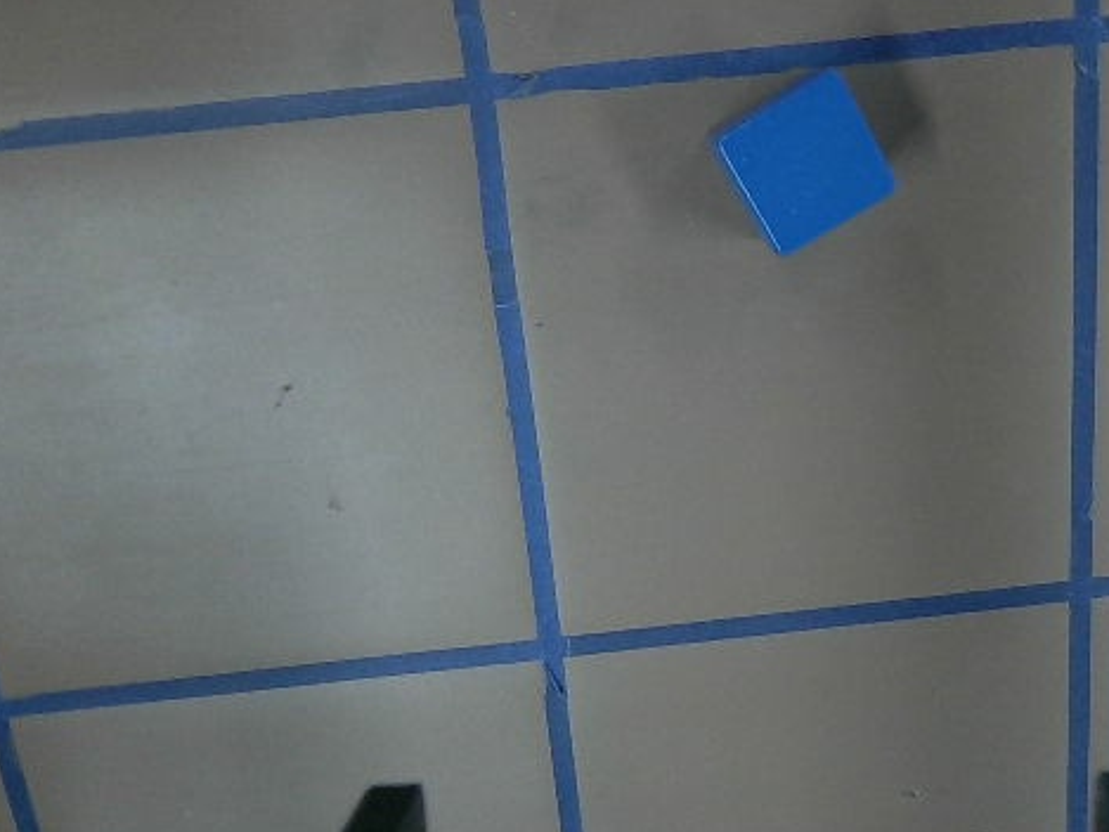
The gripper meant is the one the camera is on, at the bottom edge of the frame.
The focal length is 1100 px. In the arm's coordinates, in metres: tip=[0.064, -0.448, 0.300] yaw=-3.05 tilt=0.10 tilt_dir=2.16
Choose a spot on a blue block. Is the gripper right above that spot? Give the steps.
Blue block: pixel (805, 159)
Where the gripper would land: (666, 400)
Error right in the picture ≈ 0.049 m
Error up in the picture ≈ 0.096 m
Picture right, in the arm's axes = (cos(yaw), sin(yaw)) = (cos(-3.05), sin(-3.05)) = (-0.996, -0.091)
Picture up, in the arm's axes = (-sin(yaw), cos(yaw)) = (0.091, -0.996)
Move = error right * picture right + error up * picture up = 0.049 * (-0.996, -0.091) + 0.096 * (0.091, -0.996) = (-0.040, -0.100) m
Goal = tip + move = (0.064, -0.448) + (-0.040, -0.100) = (0.024, -0.548) m
Distance to move = sqrt((-0.040)^2 + (-0.100)^2) = 0.108 m
Lined up (within 0.02 m)? 0.108 >= 0.02, so no
